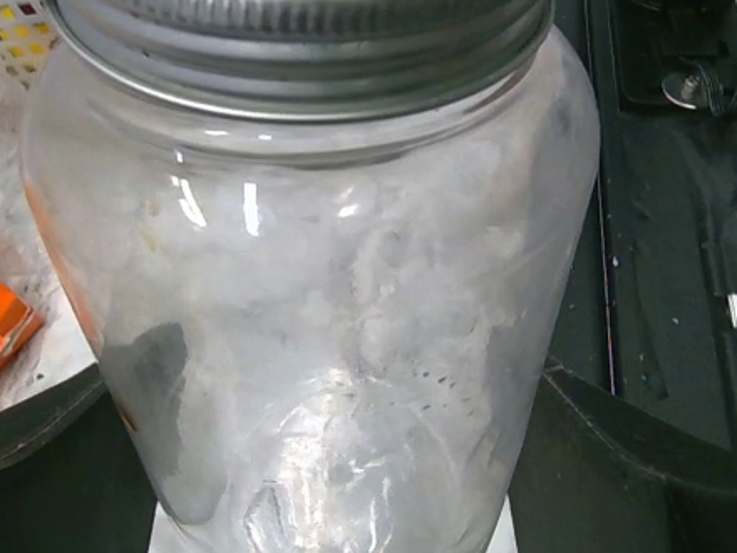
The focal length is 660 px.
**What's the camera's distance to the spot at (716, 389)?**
0.264 metres or so.

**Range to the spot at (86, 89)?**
Roughly 0.062 metres from the viewpoint.

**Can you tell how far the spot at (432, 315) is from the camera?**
Its depth is about 0.070 metres.

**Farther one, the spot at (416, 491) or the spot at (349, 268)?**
The spot at (416, 491) is farther.

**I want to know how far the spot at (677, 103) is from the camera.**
That's 0.342 metres.

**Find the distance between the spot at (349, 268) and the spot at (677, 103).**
I get 0.337 metres.

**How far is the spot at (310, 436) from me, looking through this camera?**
About 0.080 metres from the camera.

